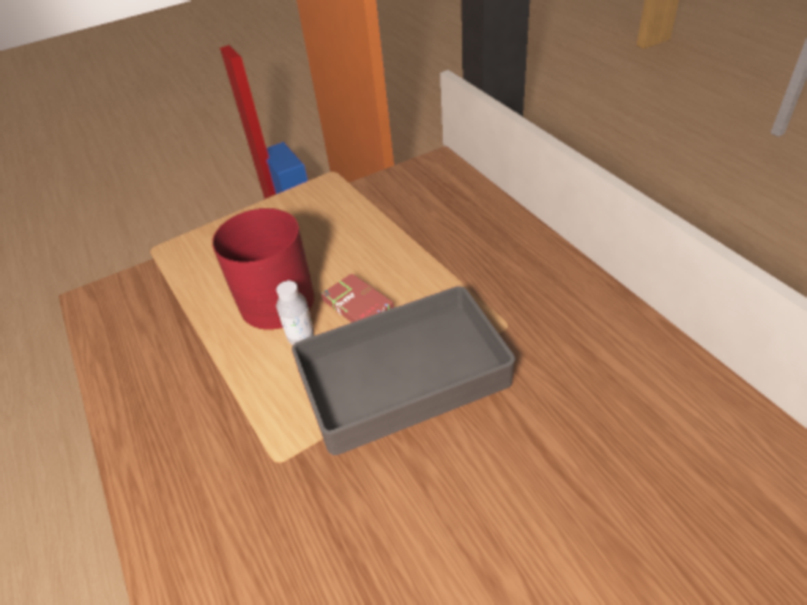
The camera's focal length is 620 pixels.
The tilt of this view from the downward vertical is 45°.
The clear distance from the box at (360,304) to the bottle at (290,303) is 0.051 m.
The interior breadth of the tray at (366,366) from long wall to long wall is 0.170 m.
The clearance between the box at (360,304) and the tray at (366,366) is 0.018 m.
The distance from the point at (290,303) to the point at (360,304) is 0.131 m.
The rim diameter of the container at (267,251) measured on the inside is 0.133 m.
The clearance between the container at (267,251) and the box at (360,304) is 0.016 m.
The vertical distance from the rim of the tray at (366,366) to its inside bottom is 0.047 m.
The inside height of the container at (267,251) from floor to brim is 0.148 m.
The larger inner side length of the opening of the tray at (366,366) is 0.281 m.
